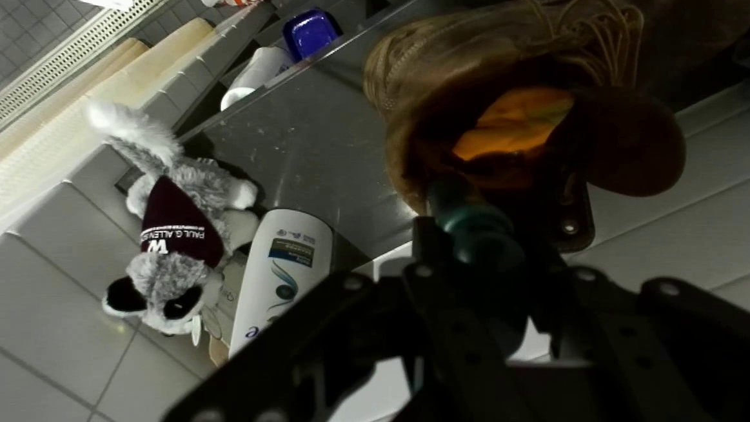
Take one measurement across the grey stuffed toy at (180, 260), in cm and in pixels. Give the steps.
Actual span ≈ 16.5 cm
Endpoints: (171, 131), (186, 333)
Span in the image = √((186 - 171)² + (333 - 131)²) = 203 px
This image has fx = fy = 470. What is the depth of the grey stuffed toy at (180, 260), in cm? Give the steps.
Distance from the camera = focal length · actual span / span in the image = 470 · 16.5 / 203 = 38.2 cm
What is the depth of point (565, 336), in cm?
12.2
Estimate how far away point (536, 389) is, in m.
0.088
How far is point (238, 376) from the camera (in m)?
0.087
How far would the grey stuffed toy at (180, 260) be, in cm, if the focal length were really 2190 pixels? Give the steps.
Distance from the camera = focal length · actual span / span in the image = 2190 · 16.5 / 203 = 178.0 cm
